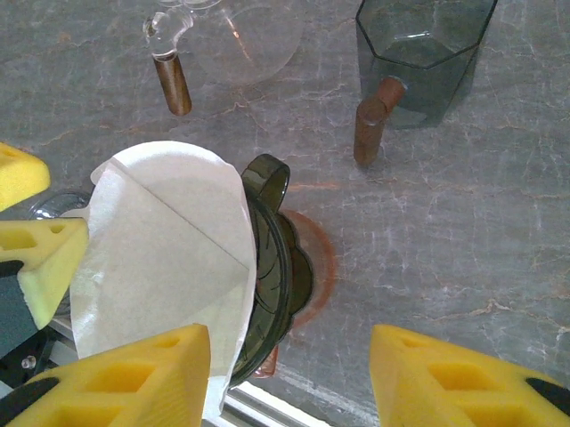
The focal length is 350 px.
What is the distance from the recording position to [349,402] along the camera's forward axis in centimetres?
28.3

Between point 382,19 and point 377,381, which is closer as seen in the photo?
point 377,381

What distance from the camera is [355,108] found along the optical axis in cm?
32.0

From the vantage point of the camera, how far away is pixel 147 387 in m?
0.061

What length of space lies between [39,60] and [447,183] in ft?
1.676

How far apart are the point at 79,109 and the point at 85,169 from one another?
0.077 meters

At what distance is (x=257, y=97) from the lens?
1.147 ft

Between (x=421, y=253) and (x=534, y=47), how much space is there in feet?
0.640

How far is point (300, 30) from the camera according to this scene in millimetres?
348

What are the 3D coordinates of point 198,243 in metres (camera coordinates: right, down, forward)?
(-0.043, 0.015, 0.165)

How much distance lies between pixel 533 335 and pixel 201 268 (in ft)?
0.821

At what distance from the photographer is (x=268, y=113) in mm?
344

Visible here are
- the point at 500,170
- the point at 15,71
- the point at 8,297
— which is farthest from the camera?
the point at 15,71

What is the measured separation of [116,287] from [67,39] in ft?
1.410

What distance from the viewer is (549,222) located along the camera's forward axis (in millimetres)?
264

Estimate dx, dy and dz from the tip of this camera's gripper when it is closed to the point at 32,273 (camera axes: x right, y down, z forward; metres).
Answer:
(-0.083, -0.015, 0.017)

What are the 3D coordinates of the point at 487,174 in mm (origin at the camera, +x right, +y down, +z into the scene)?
(162, -29, 281)

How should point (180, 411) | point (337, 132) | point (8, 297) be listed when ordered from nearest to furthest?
point (180, 411), point (8, 297), point (337, 132)

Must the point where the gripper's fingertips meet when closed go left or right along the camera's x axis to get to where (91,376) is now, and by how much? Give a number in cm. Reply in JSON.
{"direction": "left", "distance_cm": 3.8}

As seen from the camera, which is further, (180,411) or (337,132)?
(337,132)

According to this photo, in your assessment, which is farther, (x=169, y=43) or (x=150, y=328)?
(x=169, y=43)

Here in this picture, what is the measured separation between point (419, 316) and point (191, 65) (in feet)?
1.107

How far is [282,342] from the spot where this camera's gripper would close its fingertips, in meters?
0.227

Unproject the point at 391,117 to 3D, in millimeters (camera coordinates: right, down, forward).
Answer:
(91, -82, 308)

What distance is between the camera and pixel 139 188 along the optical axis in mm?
163

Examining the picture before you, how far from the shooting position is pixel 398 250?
0.955ft

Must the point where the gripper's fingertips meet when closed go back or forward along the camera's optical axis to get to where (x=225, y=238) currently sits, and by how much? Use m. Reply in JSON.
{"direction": "forward", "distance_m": 0.066}
